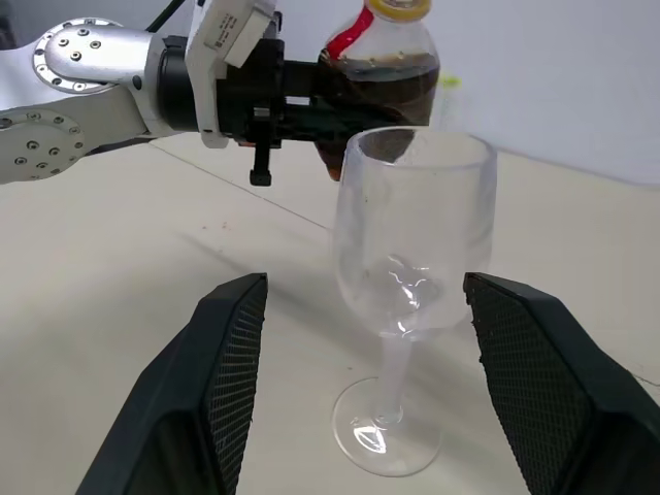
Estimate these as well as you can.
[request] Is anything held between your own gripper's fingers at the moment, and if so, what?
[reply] no, nothing is gripped yet
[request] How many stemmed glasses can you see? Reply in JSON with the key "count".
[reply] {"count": 1}
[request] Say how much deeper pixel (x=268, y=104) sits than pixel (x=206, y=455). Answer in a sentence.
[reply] The range offset of pixel (x=268, y=104) beyond pixel (x=206, y=455) is 6.3 in.
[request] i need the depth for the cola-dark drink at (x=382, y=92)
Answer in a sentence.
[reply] The cola-dark drink at (x=382, y=92) lies at roughly 8.7 in from the camera.
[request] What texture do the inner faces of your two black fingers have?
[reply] a fine ridged grid
